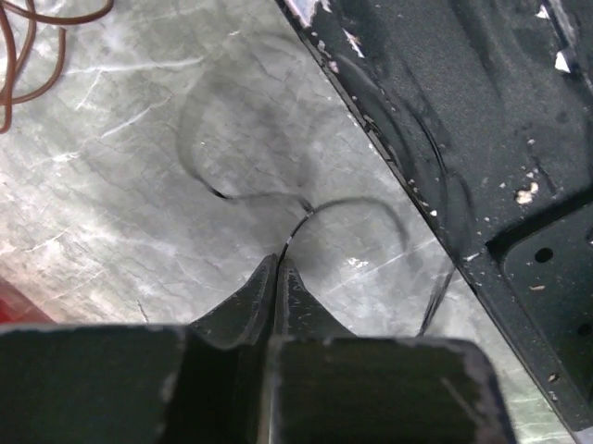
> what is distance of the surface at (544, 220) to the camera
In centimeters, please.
Around 13.2cm.
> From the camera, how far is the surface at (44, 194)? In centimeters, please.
Approximately 14.8cm.
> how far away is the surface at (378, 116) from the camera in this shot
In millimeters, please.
The depth is 125mm.
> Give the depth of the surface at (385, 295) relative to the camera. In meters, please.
About 0.155m from the camera.
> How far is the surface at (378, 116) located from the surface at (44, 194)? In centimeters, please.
About 13.6cm.
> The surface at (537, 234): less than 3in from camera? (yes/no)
no
